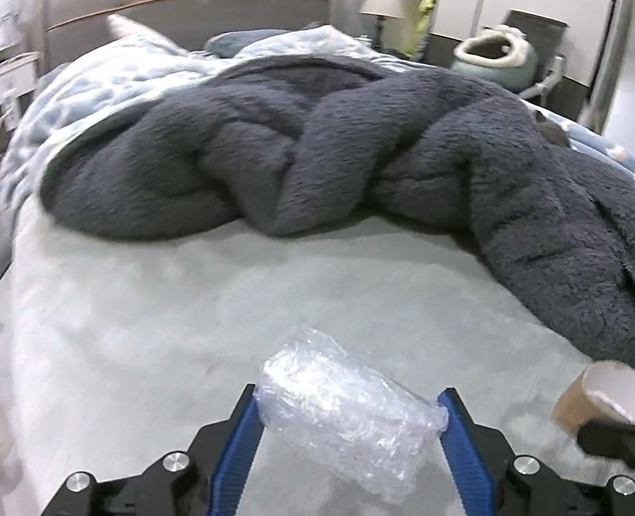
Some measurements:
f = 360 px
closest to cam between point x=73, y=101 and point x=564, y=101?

Point x=73, y=101

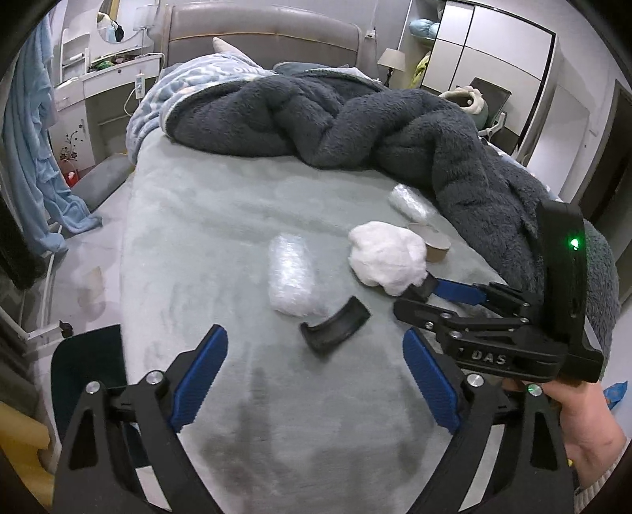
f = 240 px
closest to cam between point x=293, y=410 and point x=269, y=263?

Point x=293, y=410

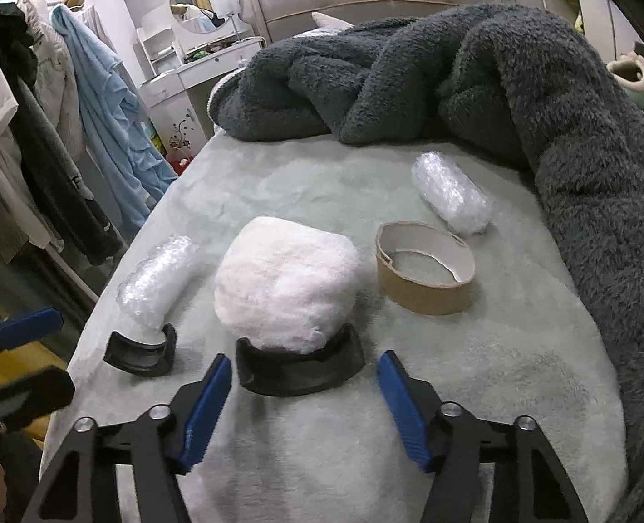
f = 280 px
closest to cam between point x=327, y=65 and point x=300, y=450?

Point x=300, y=450

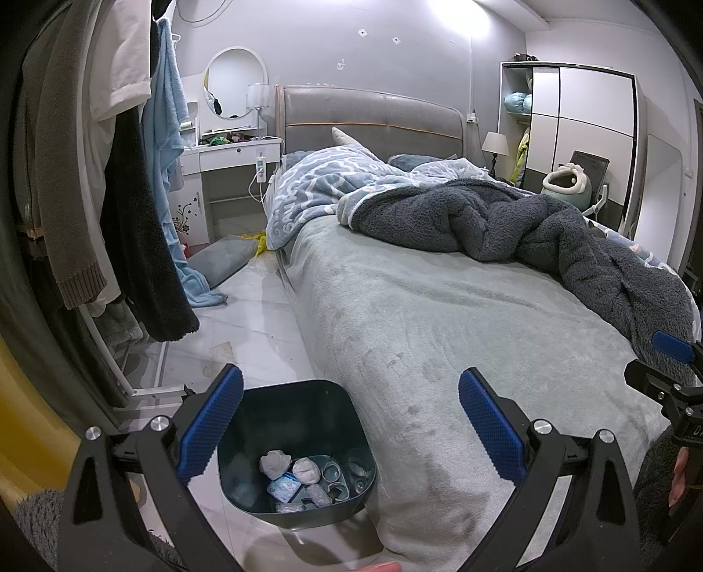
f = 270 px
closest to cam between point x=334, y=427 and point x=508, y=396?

Point x=508, y=396

